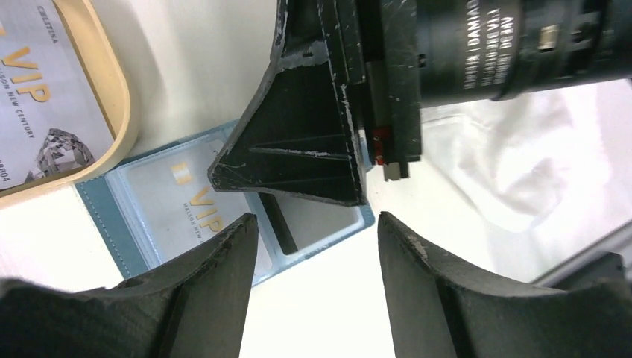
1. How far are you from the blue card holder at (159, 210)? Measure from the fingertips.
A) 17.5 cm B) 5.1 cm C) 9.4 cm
C
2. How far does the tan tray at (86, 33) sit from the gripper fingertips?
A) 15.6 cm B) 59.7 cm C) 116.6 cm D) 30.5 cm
A
